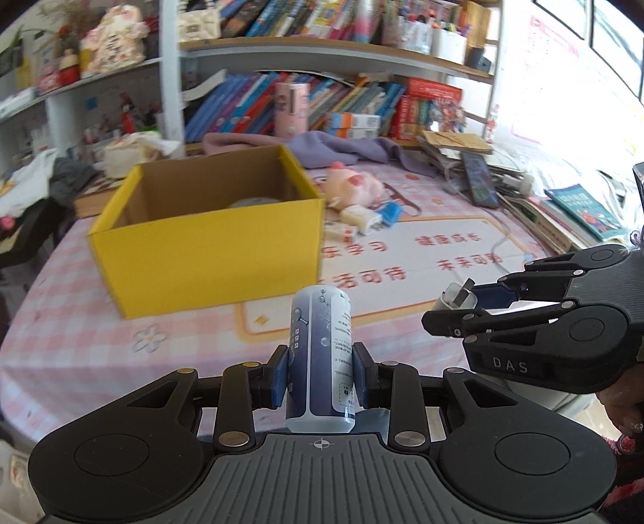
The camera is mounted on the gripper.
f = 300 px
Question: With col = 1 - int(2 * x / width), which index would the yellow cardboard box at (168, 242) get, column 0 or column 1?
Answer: column 1

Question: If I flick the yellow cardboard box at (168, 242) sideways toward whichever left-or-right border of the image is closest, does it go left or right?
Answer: left

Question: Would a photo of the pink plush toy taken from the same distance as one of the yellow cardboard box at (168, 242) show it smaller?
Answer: yes

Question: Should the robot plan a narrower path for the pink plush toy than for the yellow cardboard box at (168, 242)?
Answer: yes

